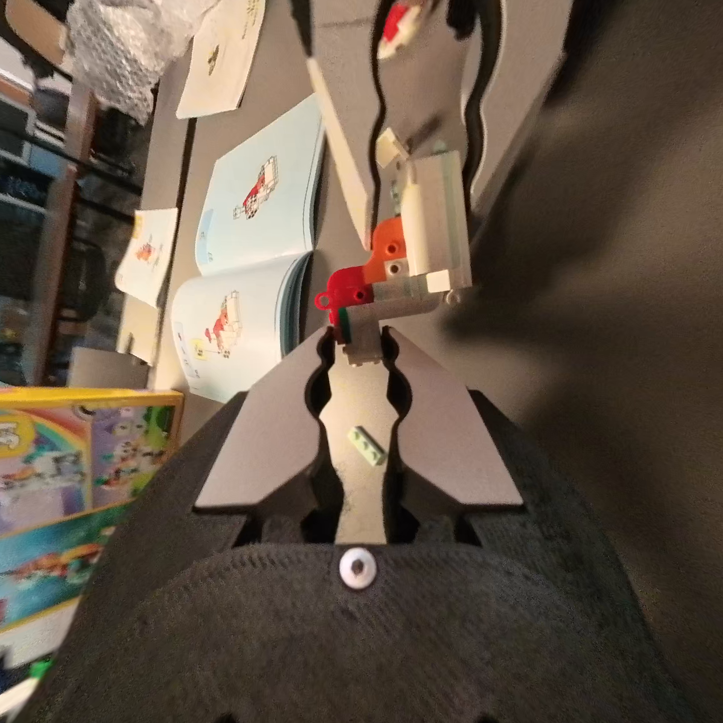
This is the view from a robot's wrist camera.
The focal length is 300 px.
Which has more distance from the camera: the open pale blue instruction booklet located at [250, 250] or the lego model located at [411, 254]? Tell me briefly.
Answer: My answer is the open pale blue instruction booklet.
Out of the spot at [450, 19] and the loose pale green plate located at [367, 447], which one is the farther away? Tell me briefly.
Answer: The loose pale green plate located at [367, 447] is the farther one.
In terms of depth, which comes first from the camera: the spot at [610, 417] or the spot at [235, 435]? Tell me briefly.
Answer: The spot at [235, 435] is closer.
